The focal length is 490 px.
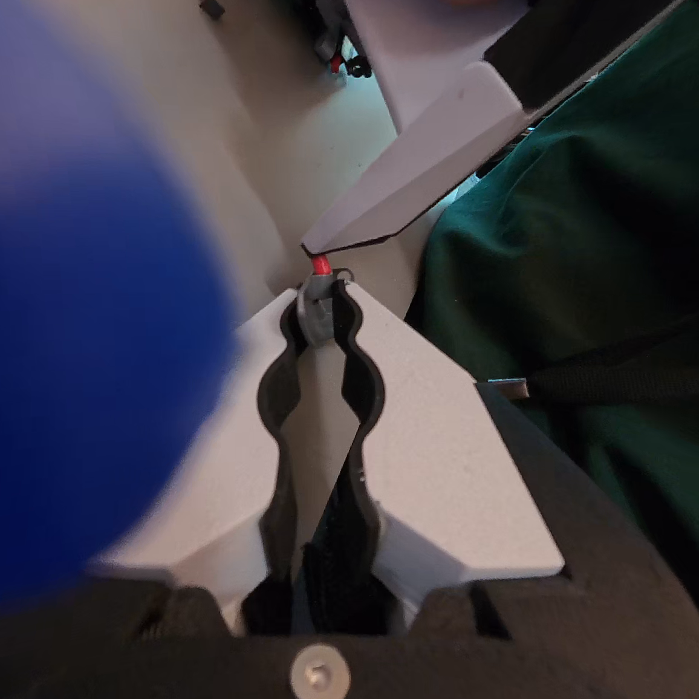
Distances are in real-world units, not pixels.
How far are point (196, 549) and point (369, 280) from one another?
17.6 centimetres

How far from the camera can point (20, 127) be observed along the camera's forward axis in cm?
3.7

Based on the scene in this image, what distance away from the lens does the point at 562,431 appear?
208mm

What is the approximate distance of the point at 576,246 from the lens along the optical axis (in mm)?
234

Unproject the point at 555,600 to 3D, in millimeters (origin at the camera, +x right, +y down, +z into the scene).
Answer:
(25, 31, 62)

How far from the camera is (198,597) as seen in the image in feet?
0.194

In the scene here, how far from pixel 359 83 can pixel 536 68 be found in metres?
0.211

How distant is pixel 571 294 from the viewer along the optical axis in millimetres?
226

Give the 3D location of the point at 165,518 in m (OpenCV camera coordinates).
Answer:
(-0.026, 0.024, 0.069)

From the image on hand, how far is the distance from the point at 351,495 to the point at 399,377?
0.028m

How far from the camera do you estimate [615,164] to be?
0.231m

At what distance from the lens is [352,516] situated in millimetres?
79

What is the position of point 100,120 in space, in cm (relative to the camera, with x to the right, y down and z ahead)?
(-6.7, -6.1, 12.5)

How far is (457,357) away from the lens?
230 millimetres

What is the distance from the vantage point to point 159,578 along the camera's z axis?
62 millimetres
